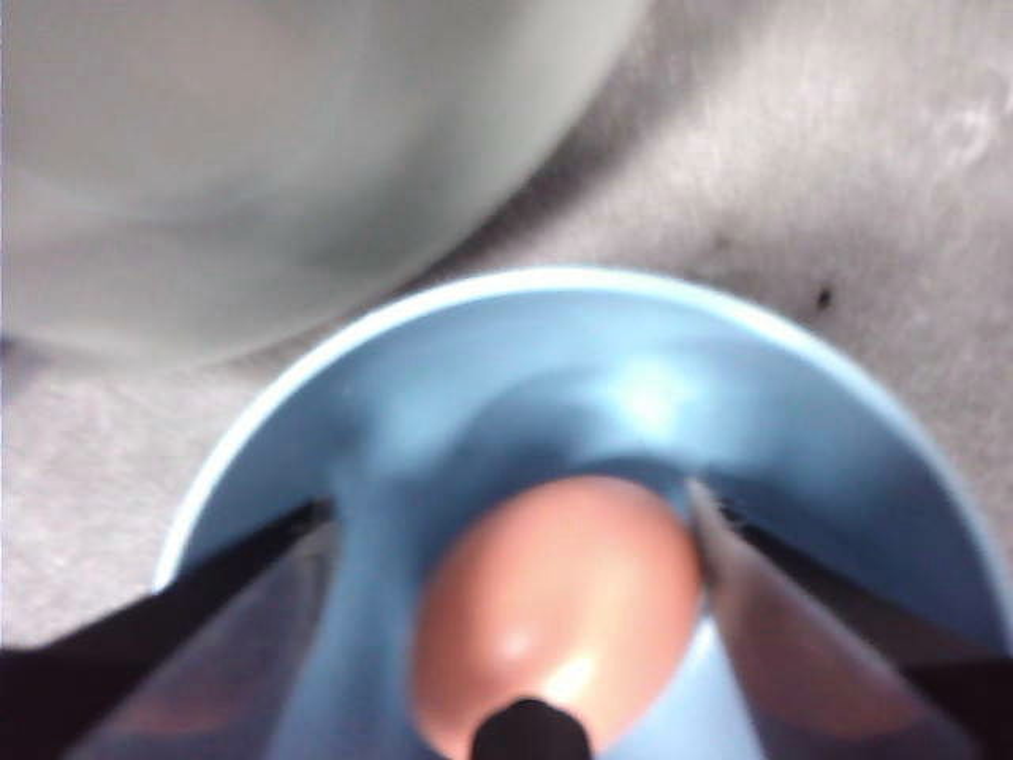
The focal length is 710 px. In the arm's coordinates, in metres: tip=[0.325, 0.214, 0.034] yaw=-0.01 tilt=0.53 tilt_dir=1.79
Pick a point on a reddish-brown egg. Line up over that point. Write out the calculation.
Reddish-brown egg: at (554, 610)
Spot straight below the gripper: (518, 515)
Gap right in the image: about 0.008 m
Gap up in the image: about -0.013 m
Image right, in the arm's axes = (cos(yaw), sin(yaw)) = (cos(-0.01), sin(-0.01)) = (1.000, -0.010)
Image up, in the arm's axes = (-sin(yaw), cos(yaw)) = (0.010, 1.000)
Move = gap right * image right + gap up * image up = 0.008 * (1.000, -0.010) + (-0.013) * (0.010, 1.000) = (0.008, -0.013) m
New position = tip + move = (0.325, 0.214) + (0.008, -0.013) = (0.333, 0.201) m
Distance to move = sqrt(0.008^2 + (-0.013)^2) = 0.015 m
Lined up before the move (within 0.02 m)? 0.015 < 0.02, so yes
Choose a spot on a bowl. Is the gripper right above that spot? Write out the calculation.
Bowl: at (524, 315)
Spot straight below the gripper: (518, 515)
Gap right in the image: about 0.005 m
Gap up in the image: about 0.031 m
Image right, in the arm's axes = (cos(yaw), sin(yaw)) = (cos(-0.01), sin(-0.01)) = (1.000, -0.010)
Image up, in the arm's axes = (-sin(yaw), cos(yaw)) = (0.010, 1.000)
Move = gap right * image right + gap up * image up = 0.005 * (1.000, -0.010) + 0.031 * (0.010, 1.000) = (0.005, 0.031) m
New position = tip + move = (0.325, 0.214) + (0.005, 0.031) = (0.330, 0.245) m
Distance to move = sqrt(0.005^2 + 0.031^2) = 0.031 m
Lined up (within 0.02 m)? 0.031 >= 0.02, so no
